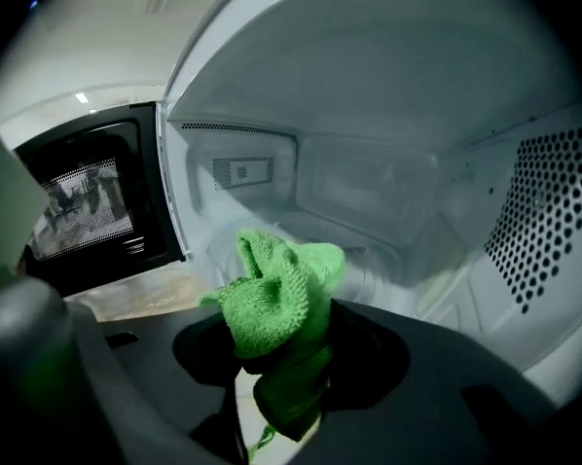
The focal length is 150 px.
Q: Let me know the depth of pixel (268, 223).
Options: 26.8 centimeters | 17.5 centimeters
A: 26.8 centimeters
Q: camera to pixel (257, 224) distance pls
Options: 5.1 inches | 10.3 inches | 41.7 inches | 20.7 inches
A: 10.3 inches
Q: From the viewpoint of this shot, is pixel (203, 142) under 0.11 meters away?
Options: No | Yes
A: No
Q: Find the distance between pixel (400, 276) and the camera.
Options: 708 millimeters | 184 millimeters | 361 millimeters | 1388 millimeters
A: 184 millimeters
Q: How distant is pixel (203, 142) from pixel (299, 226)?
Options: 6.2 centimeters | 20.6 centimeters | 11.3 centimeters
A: 20.6 centimeters
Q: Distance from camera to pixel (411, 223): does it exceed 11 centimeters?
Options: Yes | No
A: Yes
